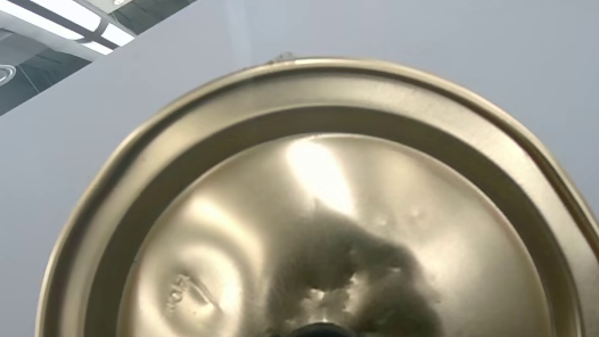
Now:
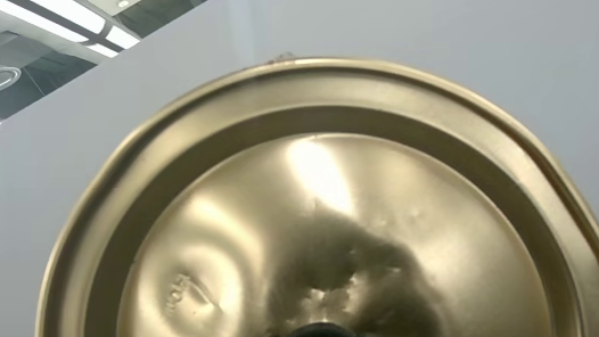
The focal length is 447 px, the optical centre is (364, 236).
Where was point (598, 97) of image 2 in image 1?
[593, 93]
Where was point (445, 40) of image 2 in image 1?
[441, 37]
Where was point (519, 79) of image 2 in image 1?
[515, 75]
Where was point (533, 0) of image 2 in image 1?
out of view
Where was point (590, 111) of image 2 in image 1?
[585, 107]
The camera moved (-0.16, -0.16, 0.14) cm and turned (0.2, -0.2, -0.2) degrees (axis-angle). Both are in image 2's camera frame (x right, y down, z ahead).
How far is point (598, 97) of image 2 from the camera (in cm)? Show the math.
In image 1: (593, 93)
Lens distortion: small
Corrected for the turn = (593, 93) rotated by (-0.2, 0.2, 0.2) degrees = (595, 95)
Shift in x = 595 - 598 = -3 px, too small to triangulate
Depth by eye ≈ 38.6 cm
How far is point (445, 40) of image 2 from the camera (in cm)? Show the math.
In image 1: (441, 37)
Lens distortion: small
Corrected for the turn = (441, 37) rotated by (-0.2, 0.2, 0.2) degrees = (443, 39)
Shift in x = 443 - 445 = -2 px, too small to triangulate
Depth by eye ≈ 40.1 cm
